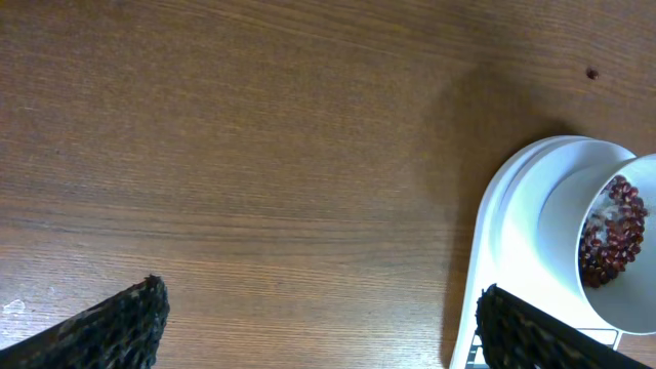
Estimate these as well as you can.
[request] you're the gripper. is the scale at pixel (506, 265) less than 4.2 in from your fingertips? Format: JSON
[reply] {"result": false}
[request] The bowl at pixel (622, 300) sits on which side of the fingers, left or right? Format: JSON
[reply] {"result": "right"}
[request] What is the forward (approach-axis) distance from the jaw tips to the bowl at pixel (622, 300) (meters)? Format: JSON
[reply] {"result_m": 0.113}
